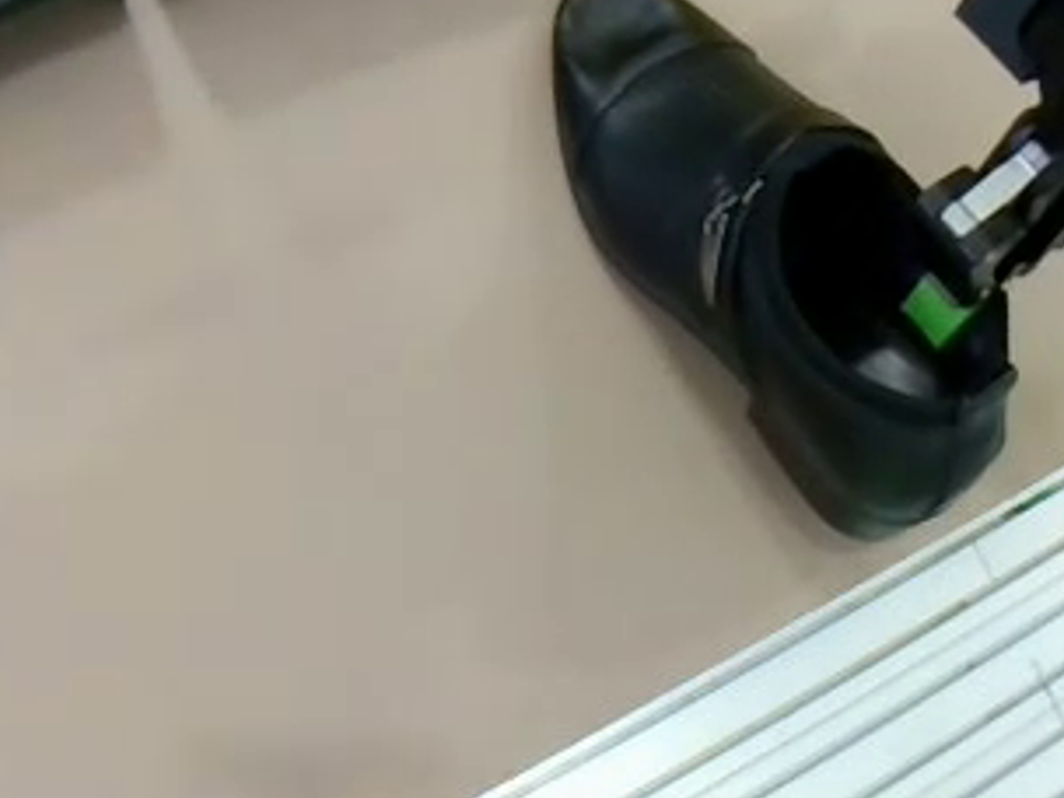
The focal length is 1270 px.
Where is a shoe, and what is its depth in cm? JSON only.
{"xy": [747, 208], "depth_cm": 42.5}
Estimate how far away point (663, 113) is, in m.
0.463
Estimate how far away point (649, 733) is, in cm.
63.1
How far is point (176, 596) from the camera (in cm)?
45.6
